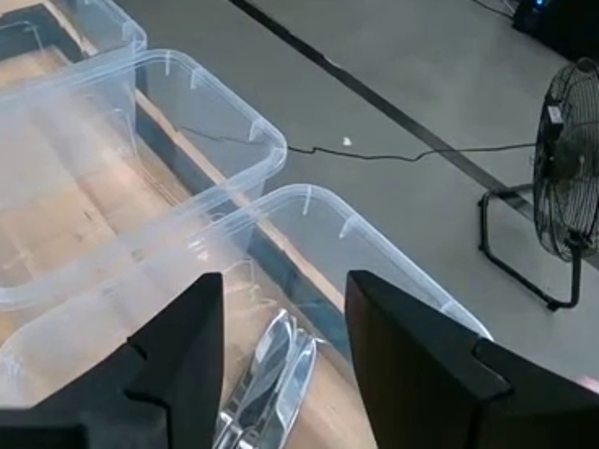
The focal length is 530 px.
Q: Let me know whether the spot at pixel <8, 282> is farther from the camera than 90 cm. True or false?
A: false
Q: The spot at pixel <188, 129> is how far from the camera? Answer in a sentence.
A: The spot at pixel <188, 129> has a depth from the camera of 51.5 cm.
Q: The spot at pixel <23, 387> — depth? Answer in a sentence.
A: From the lens, the spot at pixel <23, 387> is about 27.9 cm away.
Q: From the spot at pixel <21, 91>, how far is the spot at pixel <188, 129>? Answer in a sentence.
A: The spot at pixel <21, 91> and the spot at pixel <188, 129> sit about 15.8 cm from each other.
